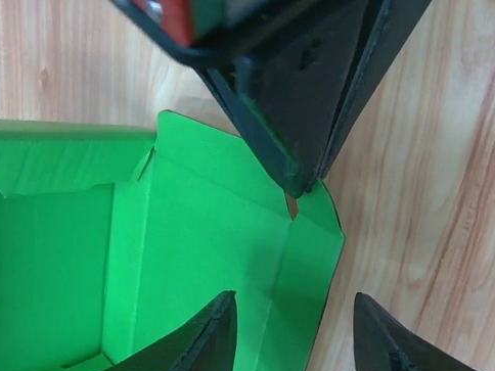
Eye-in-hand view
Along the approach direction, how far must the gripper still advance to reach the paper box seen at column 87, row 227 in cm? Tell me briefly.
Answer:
About 4.9 cm.
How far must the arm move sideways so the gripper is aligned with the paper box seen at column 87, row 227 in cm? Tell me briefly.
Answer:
9.2 cm to the left, approximately.
